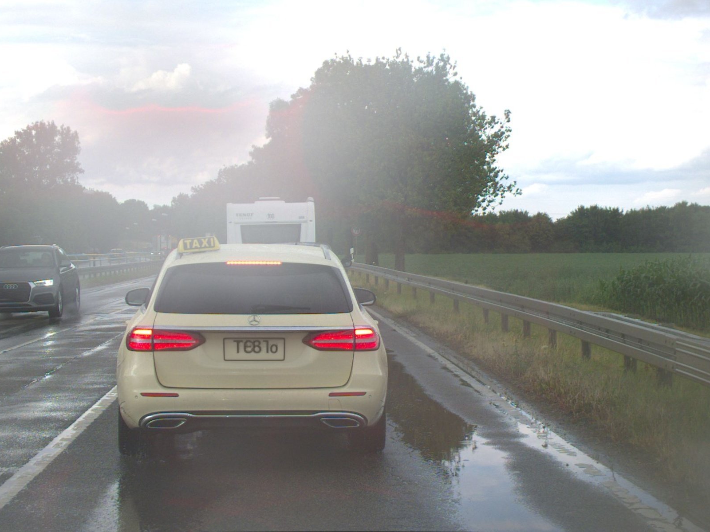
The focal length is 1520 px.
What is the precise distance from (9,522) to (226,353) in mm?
1912

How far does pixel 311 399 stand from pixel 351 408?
265mm

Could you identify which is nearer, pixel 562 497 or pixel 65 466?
pixel 562 497

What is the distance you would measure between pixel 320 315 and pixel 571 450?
2.49 metres

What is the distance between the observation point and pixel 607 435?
11652mm

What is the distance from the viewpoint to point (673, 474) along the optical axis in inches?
372

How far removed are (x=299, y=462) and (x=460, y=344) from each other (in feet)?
40.4

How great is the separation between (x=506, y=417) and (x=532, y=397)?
1.44 meters

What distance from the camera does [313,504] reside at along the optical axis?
29.2 feet

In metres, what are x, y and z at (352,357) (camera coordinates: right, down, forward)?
(-0.02, 0.57, 9.54)

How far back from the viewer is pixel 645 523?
8.12m

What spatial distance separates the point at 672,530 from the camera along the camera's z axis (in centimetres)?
801

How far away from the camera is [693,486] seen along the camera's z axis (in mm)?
9069

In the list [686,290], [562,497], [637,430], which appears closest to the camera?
[562,497]

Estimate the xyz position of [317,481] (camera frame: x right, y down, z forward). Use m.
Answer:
(-0.23, 1.33, 9.43)

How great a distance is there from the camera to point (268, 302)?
31.3 ft

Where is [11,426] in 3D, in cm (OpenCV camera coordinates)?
(-283, 132, 1250)

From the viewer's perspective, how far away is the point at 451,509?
8651 mm

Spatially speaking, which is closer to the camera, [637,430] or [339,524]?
[339,524]

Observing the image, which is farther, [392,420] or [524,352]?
[524,352]

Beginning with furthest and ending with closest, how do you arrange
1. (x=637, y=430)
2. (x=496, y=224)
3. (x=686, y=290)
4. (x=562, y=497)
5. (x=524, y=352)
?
1. (x=496, y=224)
2. (x=686, y=290)
3. (x=524, y=352)
4. (x=637, y=430)
5. (x=562, y=497)

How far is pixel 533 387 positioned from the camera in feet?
50.2

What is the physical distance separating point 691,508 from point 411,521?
1693 millimetres
